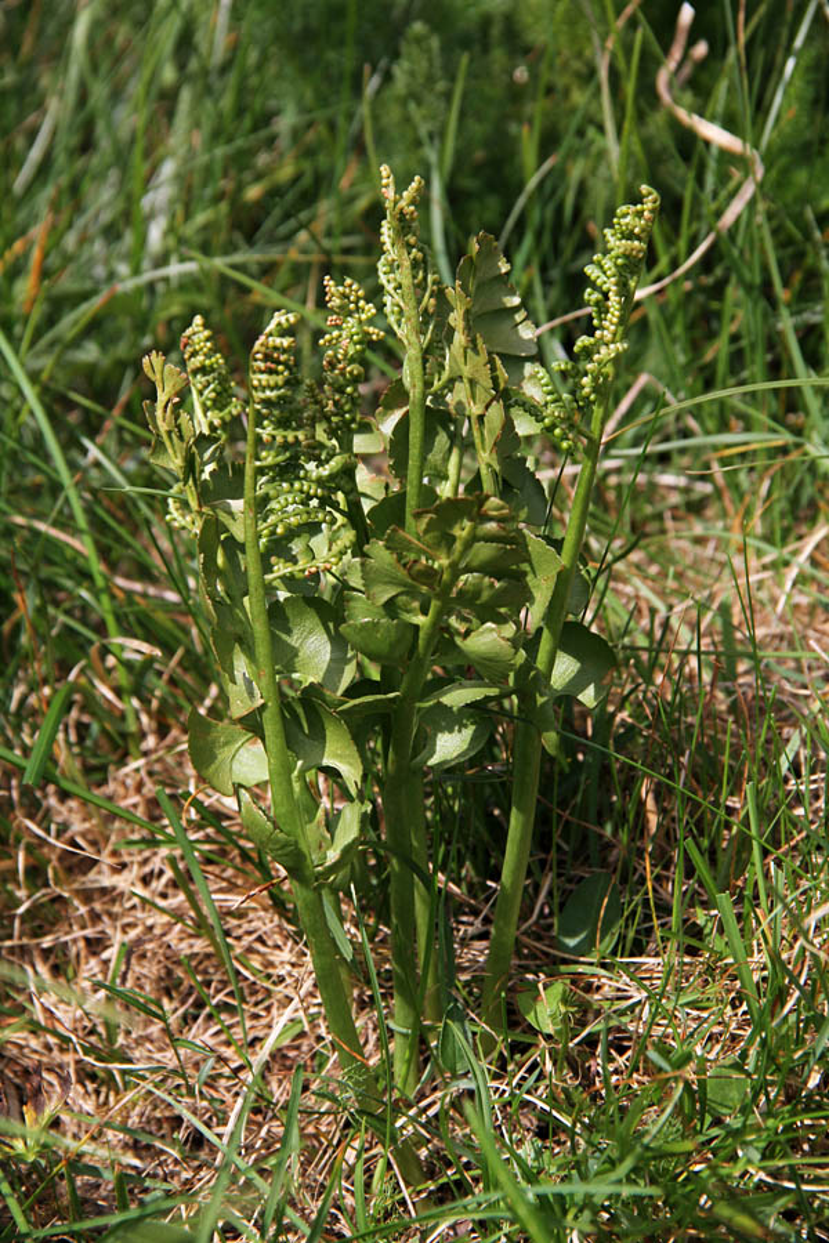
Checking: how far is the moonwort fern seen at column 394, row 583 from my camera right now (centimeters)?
From the viewpoint of this photo, the moonwort fern seen at column 394, row 583 is 24.9 centimeters away.
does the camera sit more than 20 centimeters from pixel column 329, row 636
yes
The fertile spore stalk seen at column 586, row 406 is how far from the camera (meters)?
The distance between the lens and the fertile spore stalk seen at column 586, row 406 is 0.269 meters.
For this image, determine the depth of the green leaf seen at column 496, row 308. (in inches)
The camera is separated from the green leaf seen at column 496, row 308 by 10.5 inches.
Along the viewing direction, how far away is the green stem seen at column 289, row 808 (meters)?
The green stem seen at column 289, row 808 sits 0.261 meters from the camera.
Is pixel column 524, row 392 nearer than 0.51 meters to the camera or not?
yes
